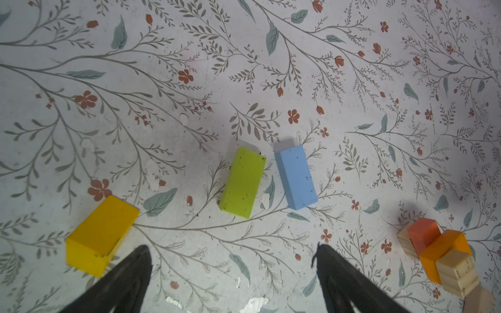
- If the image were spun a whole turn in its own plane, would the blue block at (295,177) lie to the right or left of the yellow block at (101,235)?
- right
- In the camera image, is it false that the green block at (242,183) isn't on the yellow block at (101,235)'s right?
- yes
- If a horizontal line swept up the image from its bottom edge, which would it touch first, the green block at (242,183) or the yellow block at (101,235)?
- the yellow block
